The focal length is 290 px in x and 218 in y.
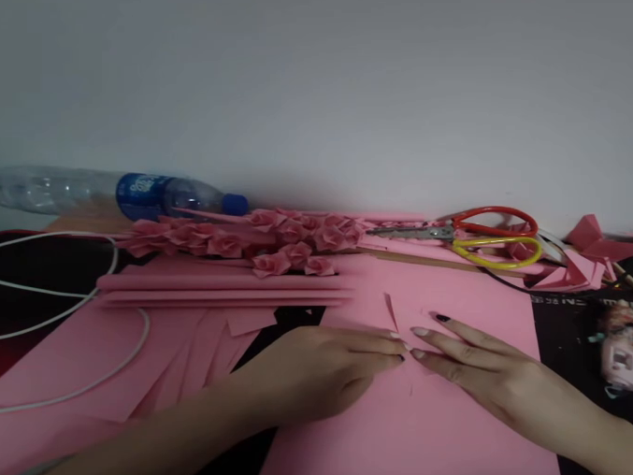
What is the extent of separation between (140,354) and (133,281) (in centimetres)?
8.9

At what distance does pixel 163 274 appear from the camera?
34.4 cm

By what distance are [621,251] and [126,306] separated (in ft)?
1.699

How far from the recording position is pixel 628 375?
184 millimetres

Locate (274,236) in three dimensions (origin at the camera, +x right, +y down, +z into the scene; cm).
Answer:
(-4.1, -0.1, 34.5)

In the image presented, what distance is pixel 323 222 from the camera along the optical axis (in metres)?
0.321

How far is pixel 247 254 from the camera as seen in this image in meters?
0.334

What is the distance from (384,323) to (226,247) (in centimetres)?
18.7

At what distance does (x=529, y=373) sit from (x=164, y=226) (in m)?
0.365

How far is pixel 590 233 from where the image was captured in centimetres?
29.2

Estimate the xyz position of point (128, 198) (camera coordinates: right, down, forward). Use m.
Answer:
(-0.179, -0.050, 0.367)

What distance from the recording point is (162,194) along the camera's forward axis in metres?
0.362

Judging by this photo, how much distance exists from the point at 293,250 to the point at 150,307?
0.452ft

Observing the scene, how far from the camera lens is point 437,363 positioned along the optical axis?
0.729 feet

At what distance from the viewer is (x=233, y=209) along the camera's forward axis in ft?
1.215

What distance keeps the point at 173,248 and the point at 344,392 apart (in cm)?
24.7

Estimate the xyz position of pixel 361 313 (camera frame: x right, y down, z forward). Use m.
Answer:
(0.043, 0.099, 0.283)

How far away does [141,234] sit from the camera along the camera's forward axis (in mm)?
343
